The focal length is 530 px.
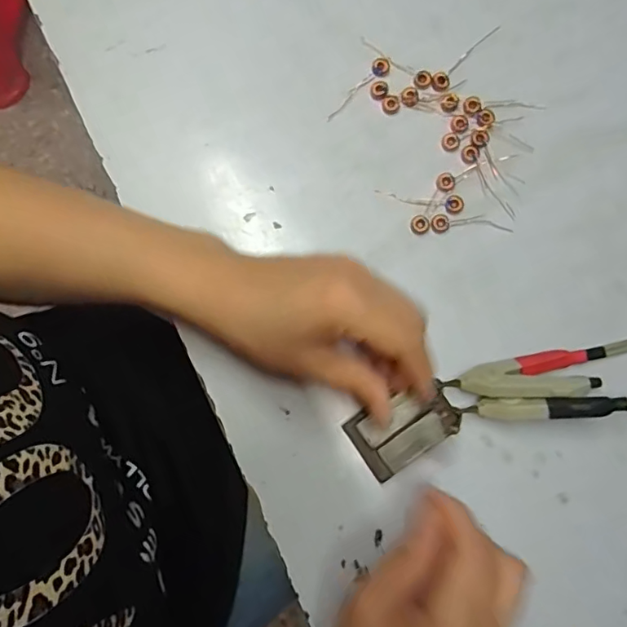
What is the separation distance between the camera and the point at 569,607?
33.5cm

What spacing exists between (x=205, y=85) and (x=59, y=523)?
0.985ft

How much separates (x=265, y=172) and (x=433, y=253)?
131mm

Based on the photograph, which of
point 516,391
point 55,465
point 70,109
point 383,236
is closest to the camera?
point 55,465

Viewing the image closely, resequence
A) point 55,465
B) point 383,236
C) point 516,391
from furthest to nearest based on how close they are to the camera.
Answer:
1. point 383,236
2. point 516,391
3. point 55,465

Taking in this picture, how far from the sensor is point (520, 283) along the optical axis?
14.22 inches

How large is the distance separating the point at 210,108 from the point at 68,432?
24.7 cm

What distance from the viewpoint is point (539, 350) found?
1.149ft

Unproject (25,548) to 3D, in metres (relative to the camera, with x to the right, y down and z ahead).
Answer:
(-0.106, 0.086, 0.202)

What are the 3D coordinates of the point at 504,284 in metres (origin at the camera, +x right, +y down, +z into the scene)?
(0.131, -0.020, 0.361)

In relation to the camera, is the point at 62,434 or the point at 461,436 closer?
the point at 62,434

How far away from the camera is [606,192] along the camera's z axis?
371mm

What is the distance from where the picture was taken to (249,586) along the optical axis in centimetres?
44.9

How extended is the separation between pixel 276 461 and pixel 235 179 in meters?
0.194

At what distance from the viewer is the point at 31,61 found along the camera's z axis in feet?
3.834

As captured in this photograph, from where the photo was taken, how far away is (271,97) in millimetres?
378

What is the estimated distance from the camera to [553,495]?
341mm

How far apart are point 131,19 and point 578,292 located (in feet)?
1.241

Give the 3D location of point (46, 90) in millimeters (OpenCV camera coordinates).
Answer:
(-600, -504, 1177)

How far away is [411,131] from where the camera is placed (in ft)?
1.236

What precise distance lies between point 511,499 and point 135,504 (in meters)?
0.228

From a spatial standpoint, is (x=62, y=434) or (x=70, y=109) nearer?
(x=62, y=434)

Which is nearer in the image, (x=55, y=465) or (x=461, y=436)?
(x=55, y=465)
